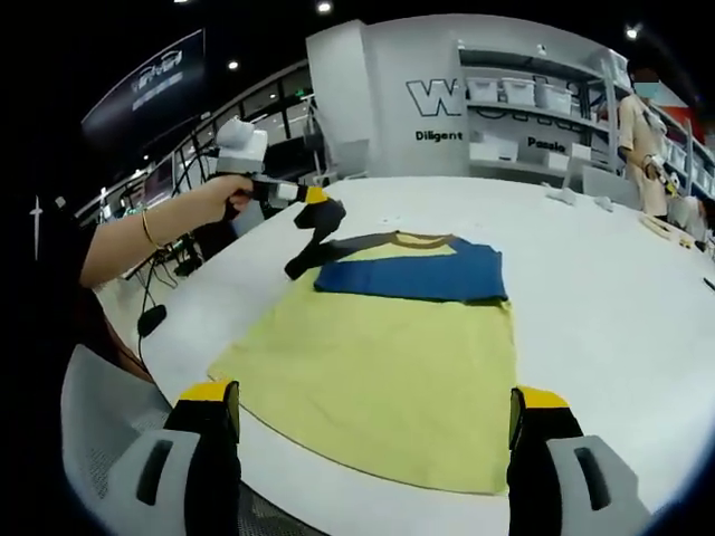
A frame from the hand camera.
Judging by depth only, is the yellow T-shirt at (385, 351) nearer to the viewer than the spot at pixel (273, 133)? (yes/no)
Yes.
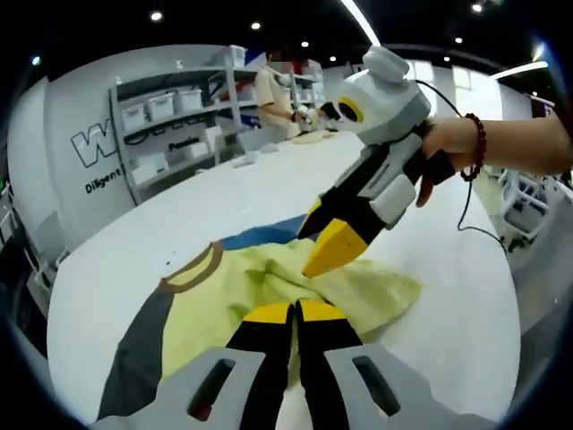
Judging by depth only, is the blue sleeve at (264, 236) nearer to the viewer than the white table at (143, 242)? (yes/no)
Yes.
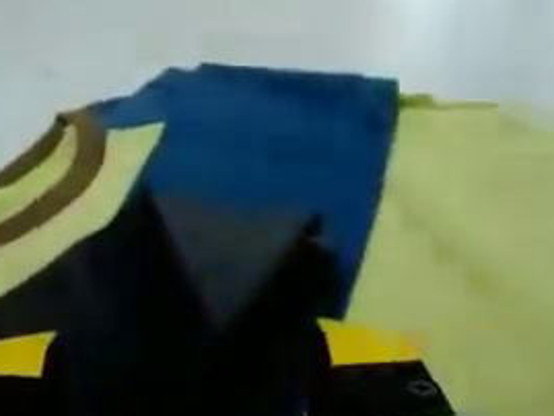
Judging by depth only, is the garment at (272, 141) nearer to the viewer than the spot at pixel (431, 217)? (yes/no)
No.
